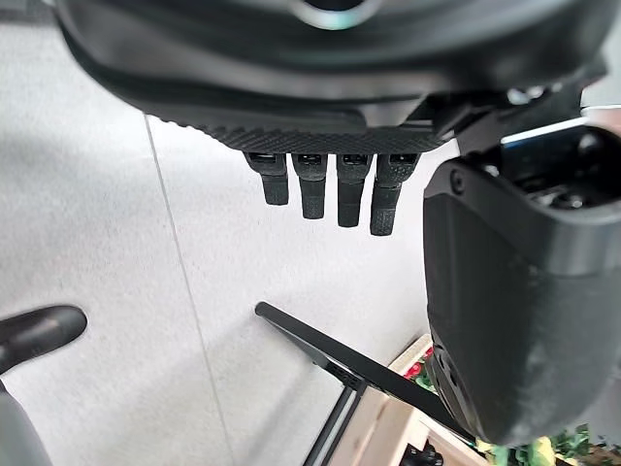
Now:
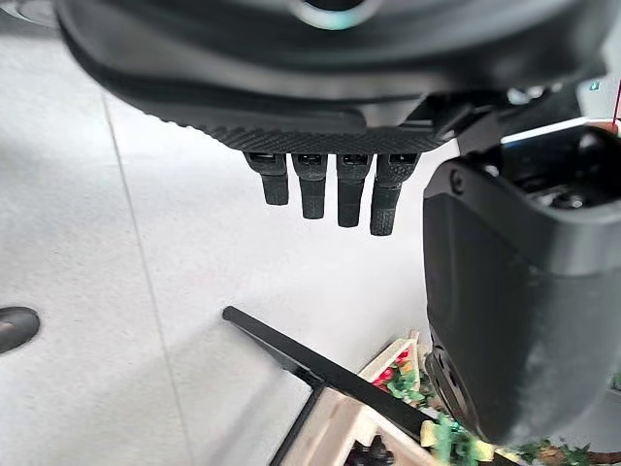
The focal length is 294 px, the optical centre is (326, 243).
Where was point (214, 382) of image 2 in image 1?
[250, 377]
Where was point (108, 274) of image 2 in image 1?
[147, 269]
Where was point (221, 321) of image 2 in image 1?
[254, 317]
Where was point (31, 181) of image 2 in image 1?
[71, 176]
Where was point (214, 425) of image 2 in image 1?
[251, 420]
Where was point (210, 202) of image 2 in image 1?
[241, 195]
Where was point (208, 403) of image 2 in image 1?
[244, 398]
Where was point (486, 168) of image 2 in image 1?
on the gripper
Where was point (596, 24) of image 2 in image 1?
on the gripper
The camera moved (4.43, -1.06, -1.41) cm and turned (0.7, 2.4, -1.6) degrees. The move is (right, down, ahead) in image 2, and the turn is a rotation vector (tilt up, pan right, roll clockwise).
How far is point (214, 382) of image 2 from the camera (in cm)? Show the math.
Same point in image 1: (250, 377)
Lens distortion: small
Without the rotation = (250, 377) rotated by (-0.7, -2.4, 1.6) degrees = (232, 381)
Parallax in x = 232 - 214 = 18 px
Pixels from centre = 232 - 326 = -94 px
Depth = (focal length * move right - pixels from centre * move ahead) / parallax = (294 * 4.43 - (-94) * (-1.41)) / 18 = (1302.42 - 132.54) / 18 = 1169.88 / 18 = 65.0 cm
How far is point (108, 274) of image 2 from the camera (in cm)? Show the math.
Same point in image 1: (147, 269)
Lens distortion: small
Without the rotation = (147, 269) rotated by (-0.7, -2.4, 1.6) degrees = (129, 268)
Parallax in x = 129 - 108 = 21 px
Pixels from centre = 129 - 326 = -197 px
Depth = (focal length * move right - pixels from centre * move ahead) / parallax = (294 * 4.43 - (-197) * (-1.41)) / 21 = (1302.42 - 277.77) / 21 = 1024.65 / 21 = 48.8 cm
